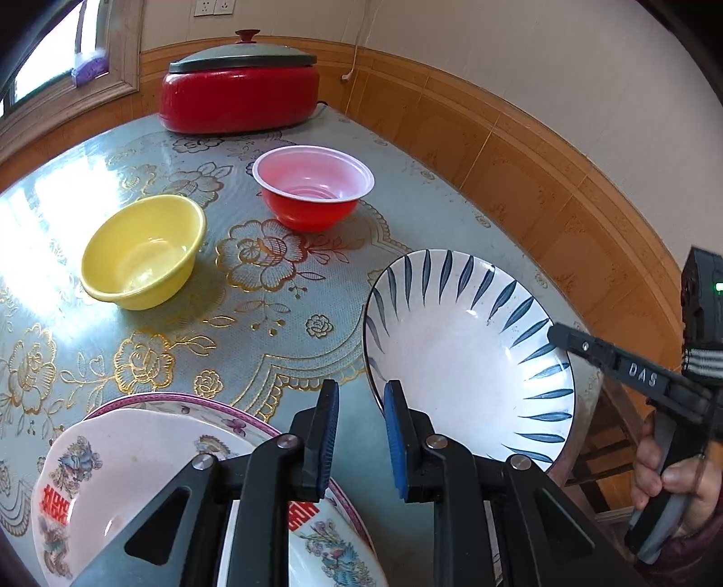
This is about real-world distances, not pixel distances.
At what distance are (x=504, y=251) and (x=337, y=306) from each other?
26.9 centimetres

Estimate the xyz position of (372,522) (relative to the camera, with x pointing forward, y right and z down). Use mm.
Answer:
(142, 8, 135)

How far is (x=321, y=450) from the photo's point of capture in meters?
0.077

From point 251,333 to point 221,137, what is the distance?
38.8 cm

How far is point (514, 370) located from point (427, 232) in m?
0.192

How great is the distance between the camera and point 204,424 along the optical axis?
10.4 centimetres

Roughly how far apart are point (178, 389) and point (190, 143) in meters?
0.407

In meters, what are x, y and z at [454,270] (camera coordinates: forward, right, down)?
(0.218, 0.078, -0.037)

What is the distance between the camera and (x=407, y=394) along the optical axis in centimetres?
19.1

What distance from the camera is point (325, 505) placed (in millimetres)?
99

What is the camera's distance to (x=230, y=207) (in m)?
0.262

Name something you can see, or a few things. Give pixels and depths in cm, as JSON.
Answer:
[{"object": "table", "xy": [271, 316], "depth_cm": 20.7}, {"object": "red bowl", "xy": [312, 189], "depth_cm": 28.8}, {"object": "yellow bowl", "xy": [139, 253], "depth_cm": 19.2}, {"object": "red lidded electric pot", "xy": [240, 90], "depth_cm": 29.5}]

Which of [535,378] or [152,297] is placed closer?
[152,297]

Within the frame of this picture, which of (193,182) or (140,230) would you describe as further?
(193,182)

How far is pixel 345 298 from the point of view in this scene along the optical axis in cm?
23.4

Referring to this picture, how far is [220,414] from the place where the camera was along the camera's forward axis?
0.437 ft

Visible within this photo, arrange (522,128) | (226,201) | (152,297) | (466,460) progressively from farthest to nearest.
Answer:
(522,128)
(226,201)
(152,297)
(466,460)

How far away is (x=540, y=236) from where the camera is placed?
2.870ft
